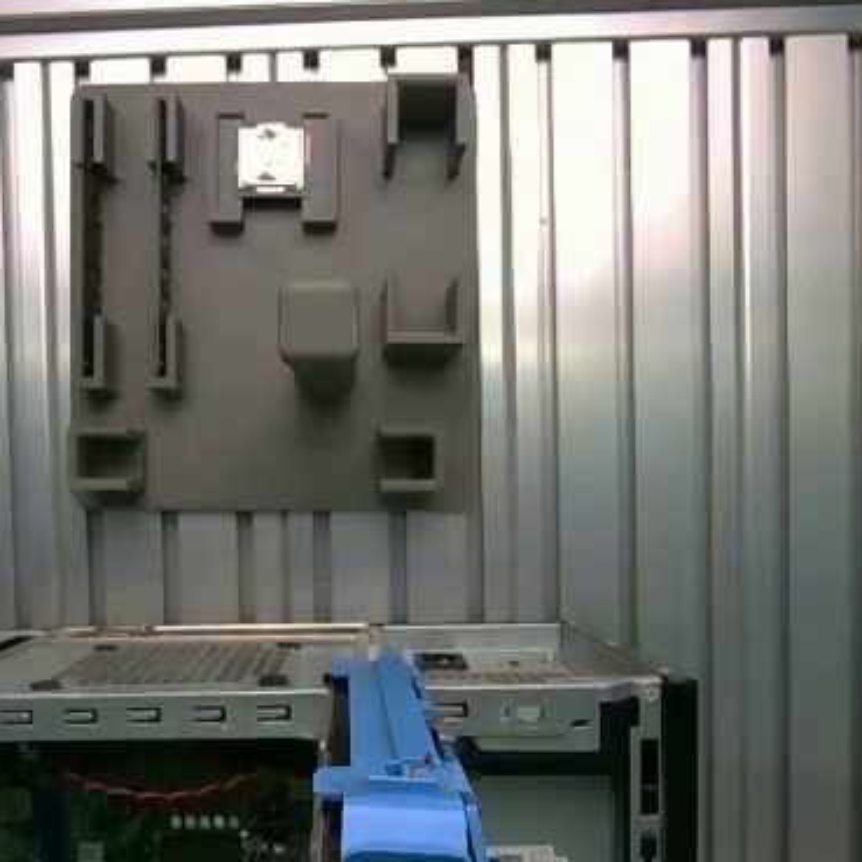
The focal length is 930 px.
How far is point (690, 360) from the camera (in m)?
0.475
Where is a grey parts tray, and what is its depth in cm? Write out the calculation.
Pixel: (276, 232)
Opposite edges: (273, 85), (273, 508)
Size in pixels = 508 - 85 = 423 px
True size ≈ 21.4 cm
Depth = focal length · true size / size in pixels = 930 · 21.4 / 423 = 47.0 cm
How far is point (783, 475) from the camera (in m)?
0.475
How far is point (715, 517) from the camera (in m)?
0.477
